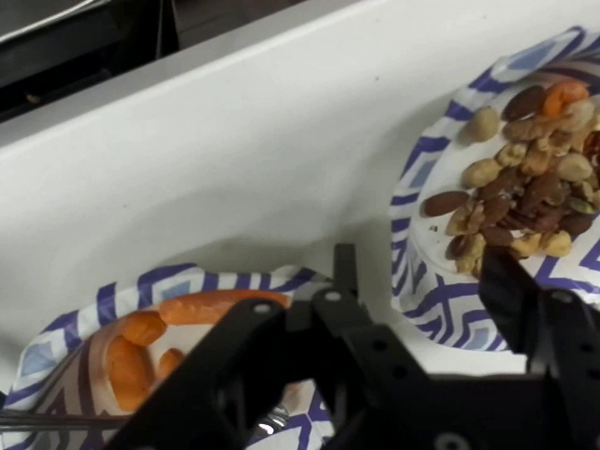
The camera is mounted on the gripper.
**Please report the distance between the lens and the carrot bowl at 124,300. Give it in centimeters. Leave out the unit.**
15.5

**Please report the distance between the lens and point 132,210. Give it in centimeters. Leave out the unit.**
17.8

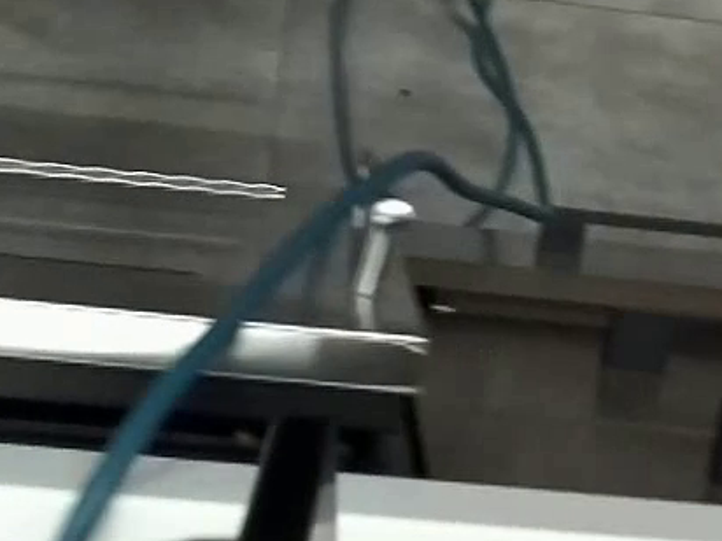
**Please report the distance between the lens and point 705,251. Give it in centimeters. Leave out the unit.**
124.7

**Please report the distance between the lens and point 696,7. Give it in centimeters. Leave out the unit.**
125.9

